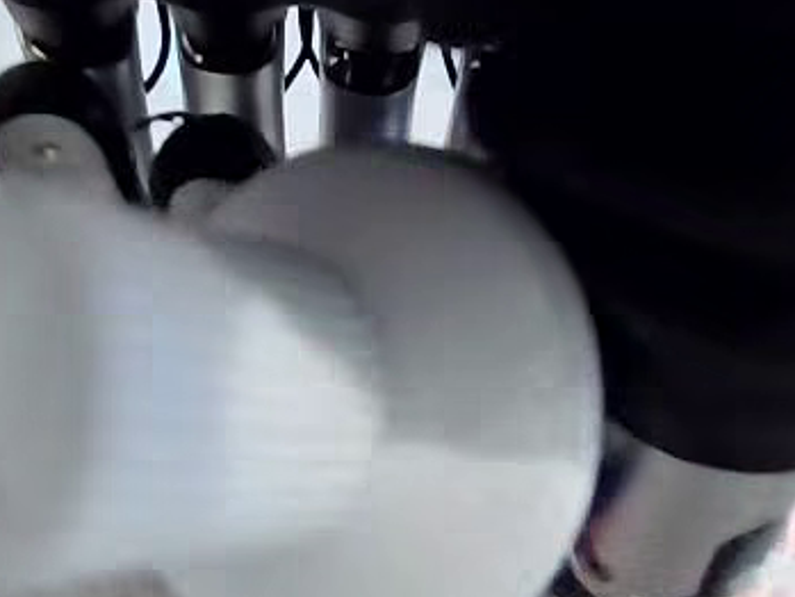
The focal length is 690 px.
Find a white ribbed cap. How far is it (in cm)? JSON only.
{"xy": [108, 390], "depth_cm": 5.2}
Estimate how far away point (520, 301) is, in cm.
6.3
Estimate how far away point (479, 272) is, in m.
0.06
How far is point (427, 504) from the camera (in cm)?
7.6
